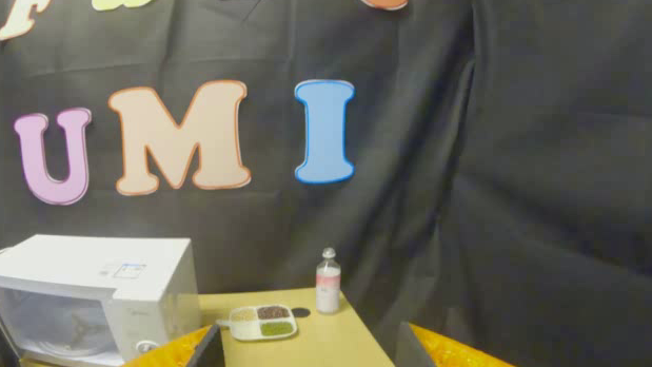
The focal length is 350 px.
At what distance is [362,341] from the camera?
2.211 ft

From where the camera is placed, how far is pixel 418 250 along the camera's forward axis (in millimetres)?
1016

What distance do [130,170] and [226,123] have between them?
0.29 m

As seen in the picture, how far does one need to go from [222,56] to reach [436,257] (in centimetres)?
91.5

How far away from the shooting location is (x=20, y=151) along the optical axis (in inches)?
26.79

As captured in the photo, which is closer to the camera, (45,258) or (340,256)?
(45,258)

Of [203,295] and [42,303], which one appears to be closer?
[42,303]

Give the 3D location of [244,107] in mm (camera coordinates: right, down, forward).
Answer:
(-205, -222, 823)

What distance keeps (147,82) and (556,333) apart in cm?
120.6

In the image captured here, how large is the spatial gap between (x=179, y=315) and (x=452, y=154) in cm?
84.7

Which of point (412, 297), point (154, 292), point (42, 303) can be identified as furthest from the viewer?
point (412, 297)

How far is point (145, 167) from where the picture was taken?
2.579 feet

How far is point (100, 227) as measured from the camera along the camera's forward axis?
776mm

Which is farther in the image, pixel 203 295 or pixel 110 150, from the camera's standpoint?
pixel 203 295

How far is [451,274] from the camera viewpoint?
95.2cm

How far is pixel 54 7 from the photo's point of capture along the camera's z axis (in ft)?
2.07

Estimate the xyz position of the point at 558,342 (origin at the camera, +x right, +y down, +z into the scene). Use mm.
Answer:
(526, 393, 537)

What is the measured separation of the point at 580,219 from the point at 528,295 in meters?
0.25

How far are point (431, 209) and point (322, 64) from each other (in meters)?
0.57

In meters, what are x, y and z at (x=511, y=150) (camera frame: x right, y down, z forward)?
(0.468, -0.096, 0.755)

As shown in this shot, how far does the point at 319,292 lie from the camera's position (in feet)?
2.63

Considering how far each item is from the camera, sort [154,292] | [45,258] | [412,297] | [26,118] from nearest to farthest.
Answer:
[154,292] < [45,258] < [26,118] < [412,297]

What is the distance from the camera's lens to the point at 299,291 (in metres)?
0.93
